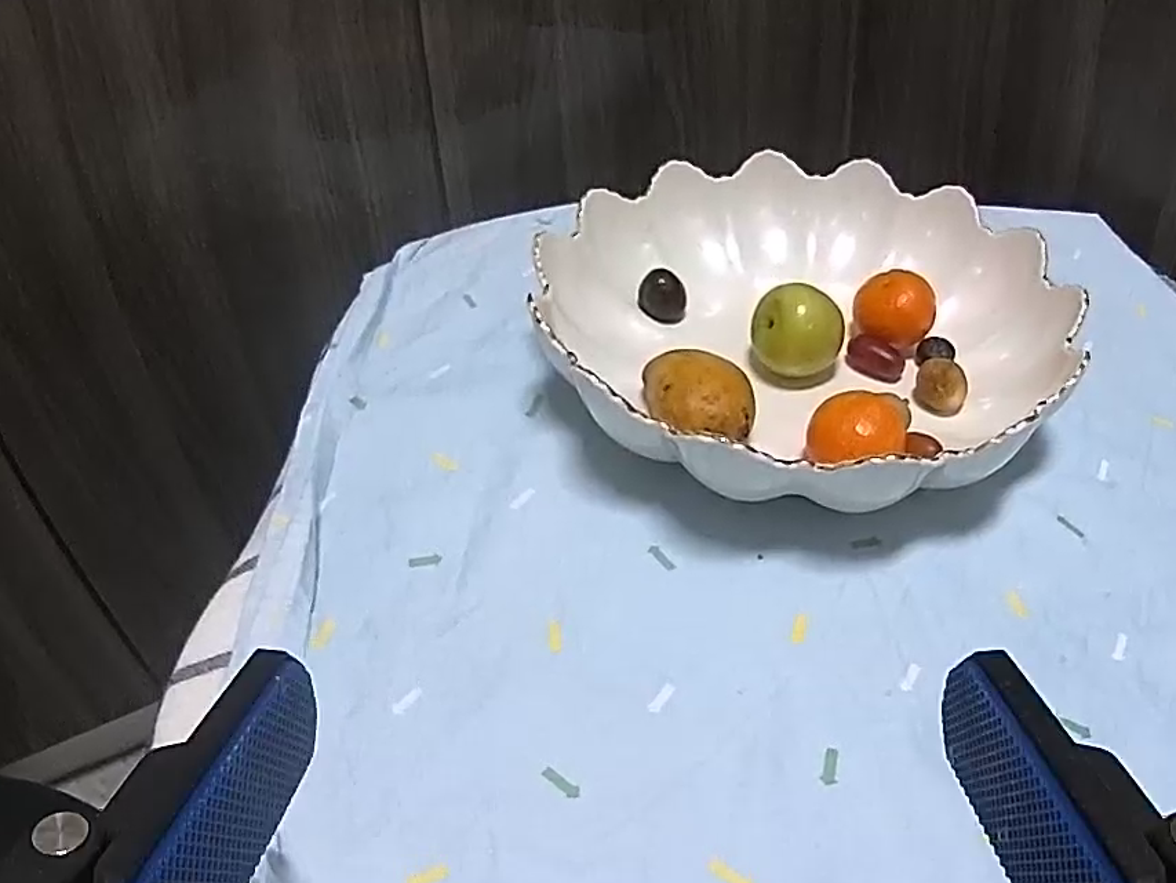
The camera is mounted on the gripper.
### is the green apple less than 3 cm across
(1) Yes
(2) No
2

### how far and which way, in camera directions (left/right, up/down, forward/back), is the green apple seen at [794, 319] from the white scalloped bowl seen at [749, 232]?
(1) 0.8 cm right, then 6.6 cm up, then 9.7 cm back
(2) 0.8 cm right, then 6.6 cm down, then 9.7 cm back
2

